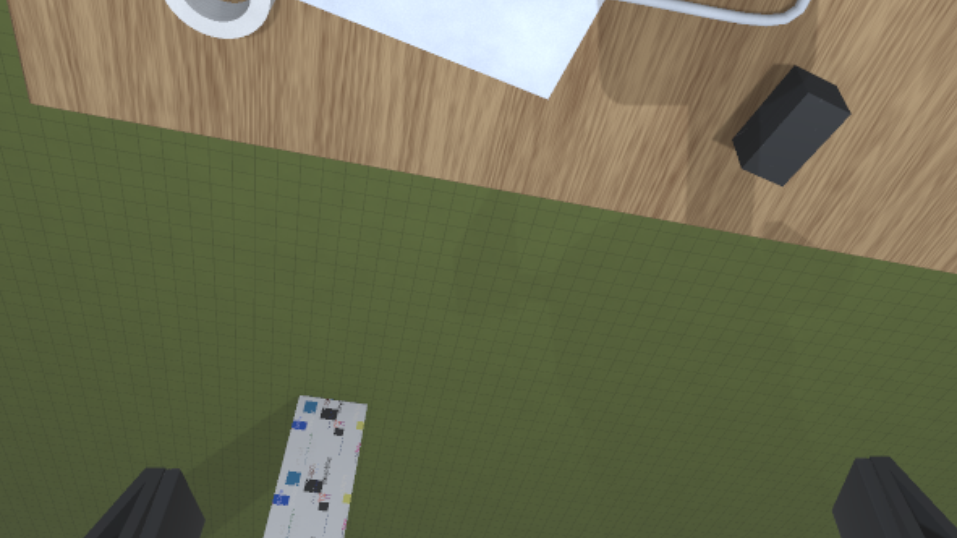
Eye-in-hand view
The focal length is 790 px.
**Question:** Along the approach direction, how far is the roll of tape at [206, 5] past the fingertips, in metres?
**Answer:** 0.287

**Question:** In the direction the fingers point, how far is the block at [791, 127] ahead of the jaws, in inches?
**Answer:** 10.6

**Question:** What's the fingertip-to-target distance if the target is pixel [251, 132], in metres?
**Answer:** 0.356

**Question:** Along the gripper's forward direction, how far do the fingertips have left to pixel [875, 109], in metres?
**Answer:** 0.294

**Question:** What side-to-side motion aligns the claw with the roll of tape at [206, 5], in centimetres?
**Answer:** left by 14.4

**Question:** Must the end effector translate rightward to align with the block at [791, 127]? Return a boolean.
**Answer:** True

